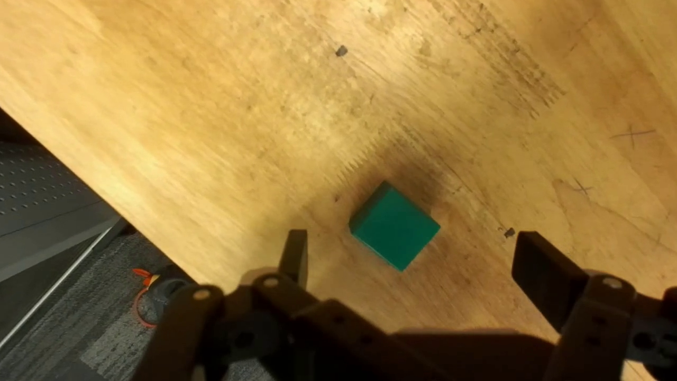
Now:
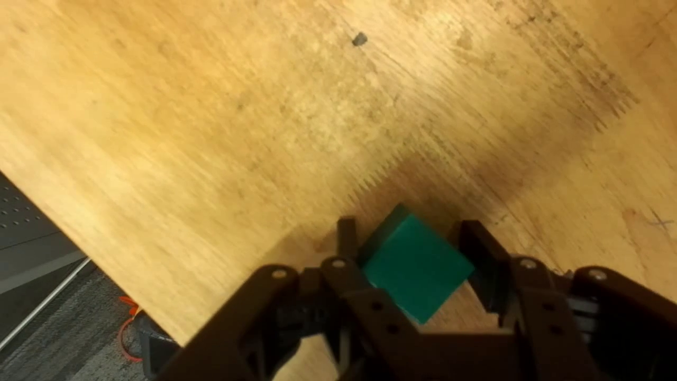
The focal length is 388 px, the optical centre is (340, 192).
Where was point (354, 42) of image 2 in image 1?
[337, 53]
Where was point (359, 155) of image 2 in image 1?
[344, 143]
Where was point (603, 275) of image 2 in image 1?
on the gripper
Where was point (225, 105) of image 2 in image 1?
[237, 106]
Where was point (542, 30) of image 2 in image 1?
[487, 39]
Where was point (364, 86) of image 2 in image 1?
[346, 88]
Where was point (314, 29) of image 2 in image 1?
[305, 44]
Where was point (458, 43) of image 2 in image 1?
[420, 52]
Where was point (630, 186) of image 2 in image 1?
[558, 161]
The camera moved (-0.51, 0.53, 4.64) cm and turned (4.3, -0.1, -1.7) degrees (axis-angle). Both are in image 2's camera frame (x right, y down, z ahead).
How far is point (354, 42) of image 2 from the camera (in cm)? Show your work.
In image 1: (337, 53)
Lens distortion: small
Without the rotation = (337, 53) rotated by (-4.3, 0.1, 1.7) degrees = (341, 85)
Disparity in y = 85 - 42 = 43 px
Pixels from centre = 85 - 192 = -107 px
Depth = (focal length * move down - pixels from centre * move ahead) / disparity = (388 * 0.53 - (-107) * 4.64) / 43 = (205.64 - (-496.48)) / 43 = 702.12 / 43 = 16.3 cm
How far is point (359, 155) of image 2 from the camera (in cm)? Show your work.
In image 1: (344, 143)
Lens distortion: small
Without the rotation = (344, 143) rotated by (-4.3, 0.1, 1.7) degrees = (346, 173)
Disparity in y = 173 - 155 = 18 px
Pixels from centre = 173 - 192 = -19 px
Depth = (focal length * move down - pixels from centre * move ahead) / disparity = (388 * 0.53 - (-19) * 4.64) / 18 = (205.64 - (-88.16)) / 18 = 293.8 / 18 = 16.3 cm
